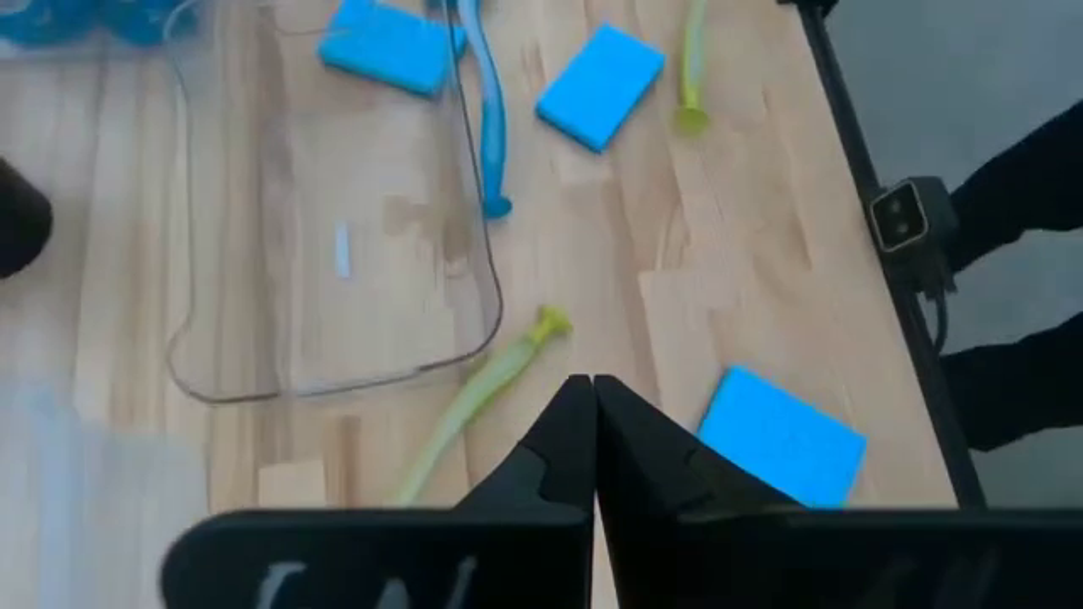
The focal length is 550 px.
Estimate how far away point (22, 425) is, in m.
0.35
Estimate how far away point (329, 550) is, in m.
0.04
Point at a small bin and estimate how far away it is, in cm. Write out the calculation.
Position in the image: (344, 301)
Opposite edges: (187, 201), (478, 199)
Apparent size = sqrt((478 - 187)**2 + (201 - 199)**2) = 291 px
True size ~ 21.5 cm
Depth = focal length * true size / apparent size = 550 * 21.5 / 291 = 40.6 cm
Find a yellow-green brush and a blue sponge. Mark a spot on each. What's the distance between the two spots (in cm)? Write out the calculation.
Yellow-green brush: at (510, 362), depth ~ 37.1 cm
Blue sponge: at (588, 102), depth ~ 43.4 cm
Gap across the image ~ 20.9 cm
Depth gap = 43.4 - 37.1 = 6.3 cm
Straight-line distance = sqrt(gap across the image**2 + depth gap**2) = sqrt(20.9**2 + 6.3**2) = 21.8 cm
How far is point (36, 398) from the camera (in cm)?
35.6
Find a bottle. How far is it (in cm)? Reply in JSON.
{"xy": [24, 203], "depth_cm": 36.5}
